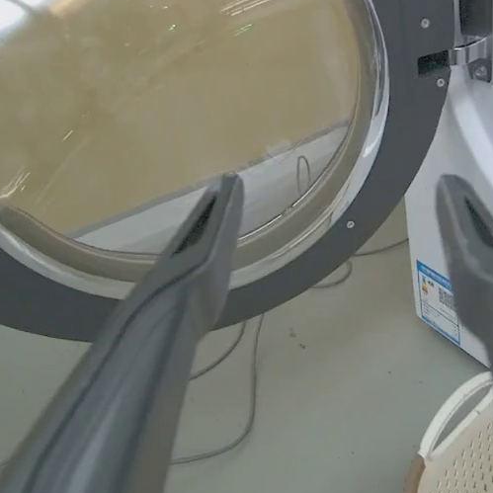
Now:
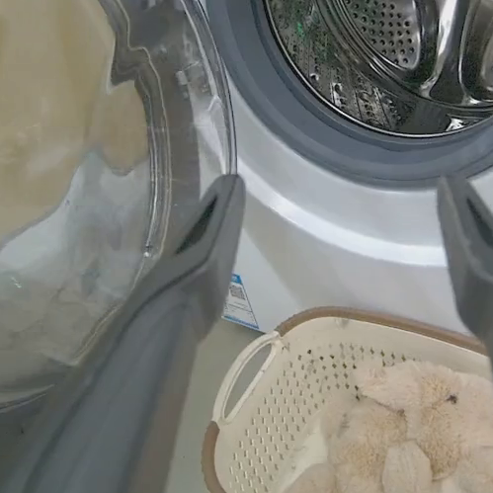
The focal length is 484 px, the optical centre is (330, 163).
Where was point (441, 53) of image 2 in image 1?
out of view
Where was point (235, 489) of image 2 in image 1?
out of view
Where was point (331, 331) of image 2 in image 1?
out of view
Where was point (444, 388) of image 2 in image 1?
out of view
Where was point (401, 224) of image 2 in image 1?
out of view
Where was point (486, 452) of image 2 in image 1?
out of view
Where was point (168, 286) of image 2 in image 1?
on the gripper
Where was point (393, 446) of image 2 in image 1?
out of view
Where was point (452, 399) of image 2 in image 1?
out of view
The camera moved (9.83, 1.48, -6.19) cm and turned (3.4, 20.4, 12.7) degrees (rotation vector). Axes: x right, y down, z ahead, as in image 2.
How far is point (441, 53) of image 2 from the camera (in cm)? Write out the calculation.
In image 1: out of view, so can't triangulate
Estimated depth ≈ 77.7 cm
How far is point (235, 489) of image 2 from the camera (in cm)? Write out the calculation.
In image 1: out of view, so can't triangulate
Estimated depth ≈ 45.4 cm
